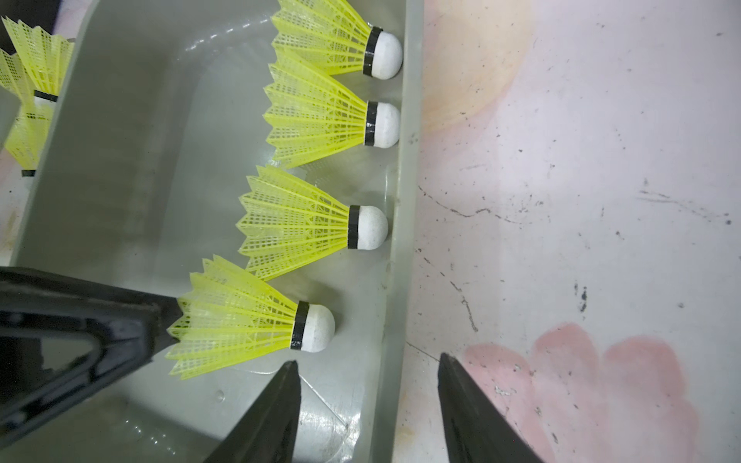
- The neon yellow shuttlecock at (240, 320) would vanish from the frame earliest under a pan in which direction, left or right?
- right
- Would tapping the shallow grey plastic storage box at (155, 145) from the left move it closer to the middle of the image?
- yes
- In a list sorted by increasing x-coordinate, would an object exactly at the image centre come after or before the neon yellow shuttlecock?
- after
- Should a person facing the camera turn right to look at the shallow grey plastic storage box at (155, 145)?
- yes
